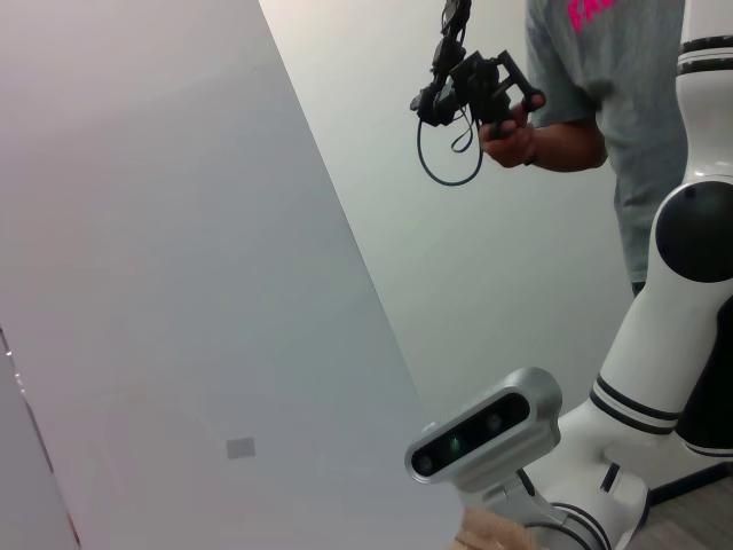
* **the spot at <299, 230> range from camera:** 79.1 centimeters
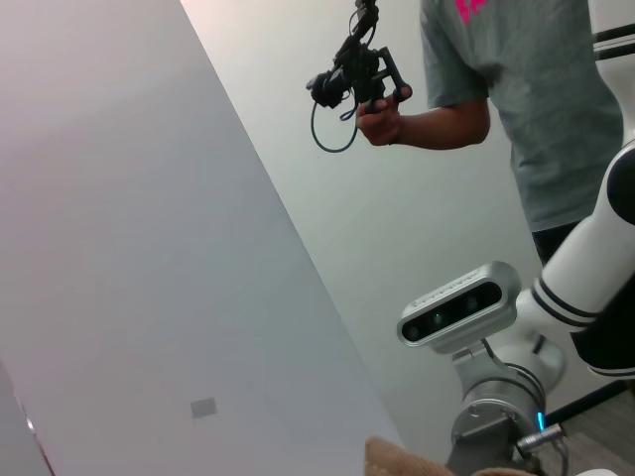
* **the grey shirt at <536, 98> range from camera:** 99.1 centimeters
